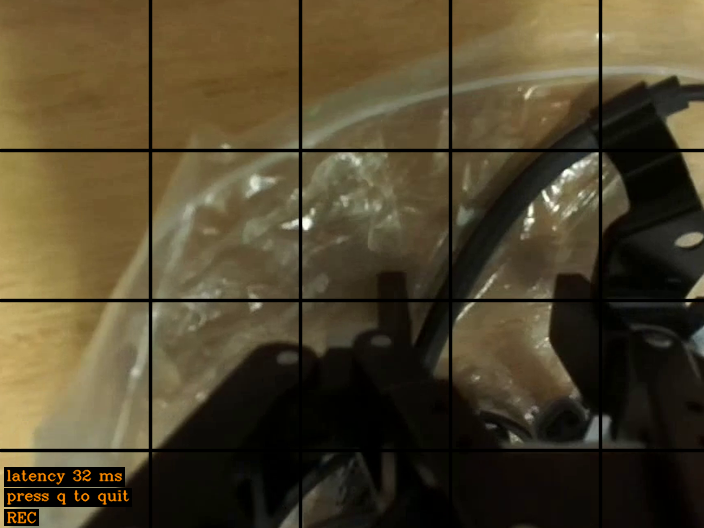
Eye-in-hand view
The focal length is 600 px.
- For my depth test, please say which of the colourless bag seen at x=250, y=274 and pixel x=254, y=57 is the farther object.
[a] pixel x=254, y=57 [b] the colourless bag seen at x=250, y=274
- b
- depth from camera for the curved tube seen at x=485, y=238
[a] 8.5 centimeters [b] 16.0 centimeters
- b
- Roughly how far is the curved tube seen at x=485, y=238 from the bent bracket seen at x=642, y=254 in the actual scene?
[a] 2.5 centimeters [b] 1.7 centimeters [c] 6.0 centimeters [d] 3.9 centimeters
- d
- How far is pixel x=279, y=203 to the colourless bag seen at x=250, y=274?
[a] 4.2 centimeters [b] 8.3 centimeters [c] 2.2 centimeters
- c
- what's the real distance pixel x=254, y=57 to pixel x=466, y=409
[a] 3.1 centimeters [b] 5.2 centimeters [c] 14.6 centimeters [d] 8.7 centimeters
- d
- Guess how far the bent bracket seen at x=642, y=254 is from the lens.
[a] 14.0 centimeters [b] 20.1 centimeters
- a
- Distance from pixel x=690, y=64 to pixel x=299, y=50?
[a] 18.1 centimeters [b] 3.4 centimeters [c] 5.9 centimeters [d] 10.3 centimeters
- d
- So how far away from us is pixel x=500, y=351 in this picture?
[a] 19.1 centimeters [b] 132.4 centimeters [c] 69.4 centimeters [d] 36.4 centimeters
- a
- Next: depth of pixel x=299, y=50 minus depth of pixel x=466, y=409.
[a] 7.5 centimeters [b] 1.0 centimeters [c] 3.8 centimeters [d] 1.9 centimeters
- c
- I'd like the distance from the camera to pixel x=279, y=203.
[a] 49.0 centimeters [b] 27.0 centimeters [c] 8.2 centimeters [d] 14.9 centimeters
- d
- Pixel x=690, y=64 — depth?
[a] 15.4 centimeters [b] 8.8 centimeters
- a
